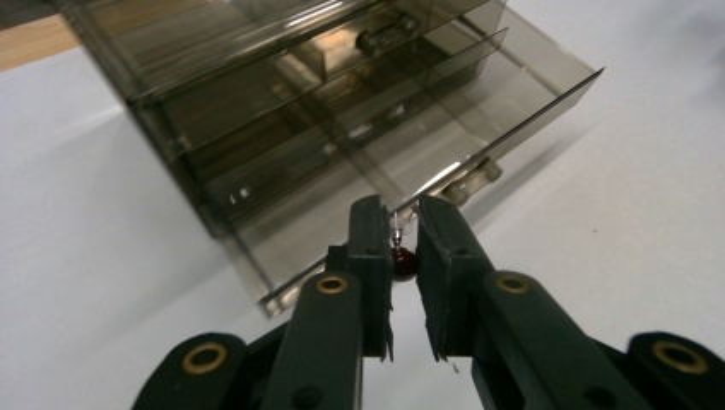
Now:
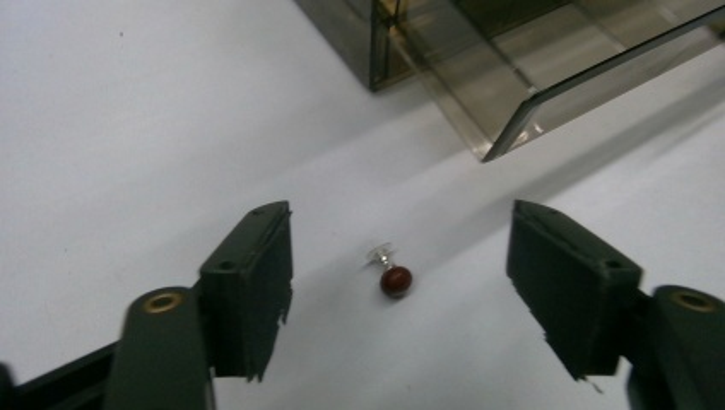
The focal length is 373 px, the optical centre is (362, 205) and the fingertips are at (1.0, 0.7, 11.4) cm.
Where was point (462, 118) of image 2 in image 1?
[252, 278]
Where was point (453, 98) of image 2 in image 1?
[248, 257]
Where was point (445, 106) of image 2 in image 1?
[240, 268]
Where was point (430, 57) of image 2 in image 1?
[230, 220]
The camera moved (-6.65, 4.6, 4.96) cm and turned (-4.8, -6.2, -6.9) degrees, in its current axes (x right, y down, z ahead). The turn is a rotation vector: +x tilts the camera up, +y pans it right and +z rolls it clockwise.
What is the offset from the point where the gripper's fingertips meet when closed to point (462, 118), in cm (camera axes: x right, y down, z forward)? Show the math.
Match in image 1: (252, 278)
Lens distortion: small
Without the rotation = (252, 278) rotated by (4.8, 6.2, 6.9) degrees = (290, 234)
Shift in x = 290 - 462 = -172 px
Pixels from centre = 290 - 362 = -72 px
Depth = (focal length * move right - pixels from centre * move ahead) / shift = (373 * (-6.65) - (-72) * 4.96) / (-172) = (-2480.45 - (-357.12)) / (-172) = -2123.33 / (-172) = 12.3 cm
Right of the camera = (x - centre x) * depth / focal length = (462 - 362) * 12.3 / 373 = 3.3 cm
Down from the camera = (y - centre y) * depth / focal length = (118 - 205) * 12.3 / 373 = -2.9 cm
Offset = (right, down, depth) - fingertips = (3.3, -2.9, 12.3) - (1.0, 0.7, 11.4) = (2.3, -3.6, 0.9) cm
Between the fingers? no
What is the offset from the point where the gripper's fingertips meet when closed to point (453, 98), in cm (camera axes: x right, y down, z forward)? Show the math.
Match in image 1: (248, 257)
Lens distortion: small
Without the rotation = (248, 257) rotated by (4.8, 6.2, 6.9) degrees = (288, 213)
Shift in x = 288 - 453 = -165 px
Pixels from centre = 288 - 362 = -74 px
Depth = (focal length * move right - pixels from centre * move ahead) / shift = (373 * (-6.65) - (-74) * 4.96) / (-165) = (-2480.45 - (-367.04)) / (-165) = -2113.41 / (-165) = 12.8 cm
Right of the camera = (x - centre x) * depth / focal length = (453 - 362) * 12.8 / 373 = 3.1 cm
Down from the camera = (y - centre y) * depth / focal length = (98 - 205) * 12.8 / 373 = -3.7 cm
Offset = (right, down, depth) - fingertips = (3.1, -3.7, 12.8) - (1.0, 0.7, 11.4) = (2.1, -4.4, 1.4) cm
Between the fingers? no
